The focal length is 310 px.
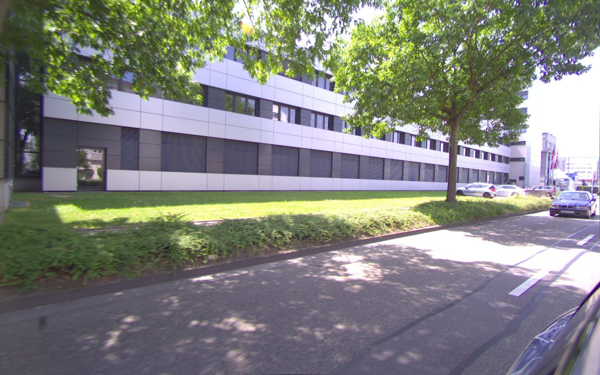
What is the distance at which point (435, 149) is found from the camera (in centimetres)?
3975

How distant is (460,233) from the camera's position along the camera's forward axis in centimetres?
952

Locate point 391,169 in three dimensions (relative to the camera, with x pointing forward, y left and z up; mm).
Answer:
(33642, -10330, 1521)

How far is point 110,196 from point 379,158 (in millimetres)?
25286

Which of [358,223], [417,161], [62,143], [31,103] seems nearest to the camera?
[358,223]

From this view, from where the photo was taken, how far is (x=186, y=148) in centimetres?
1892

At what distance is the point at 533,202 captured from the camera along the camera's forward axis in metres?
18.8

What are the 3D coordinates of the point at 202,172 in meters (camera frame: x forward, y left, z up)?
(19.60, 5.93, 0.73)

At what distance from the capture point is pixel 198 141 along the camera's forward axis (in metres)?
19.4

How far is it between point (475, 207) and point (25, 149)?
21.0 metres

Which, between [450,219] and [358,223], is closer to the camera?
[358,223]

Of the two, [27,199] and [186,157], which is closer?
[27,199]

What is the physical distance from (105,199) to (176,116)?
7.15 m

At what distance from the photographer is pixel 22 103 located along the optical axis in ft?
49.0

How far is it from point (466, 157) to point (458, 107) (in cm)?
3663

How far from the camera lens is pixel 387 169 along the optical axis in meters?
33.0

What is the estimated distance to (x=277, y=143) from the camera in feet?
75.7

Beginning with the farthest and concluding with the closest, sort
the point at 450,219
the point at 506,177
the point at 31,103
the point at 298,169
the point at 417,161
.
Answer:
1. the point at 506,177
2. the point at 417,161
3. the point at 298,169
4. the point at 31,103
5. the point at 450,219

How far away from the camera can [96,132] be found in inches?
619

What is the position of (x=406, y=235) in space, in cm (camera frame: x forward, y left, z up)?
(898, -321, -142)

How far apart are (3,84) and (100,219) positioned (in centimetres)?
505

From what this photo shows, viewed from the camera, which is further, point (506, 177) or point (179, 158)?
point (506, 177)

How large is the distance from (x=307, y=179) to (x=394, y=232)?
1669cm
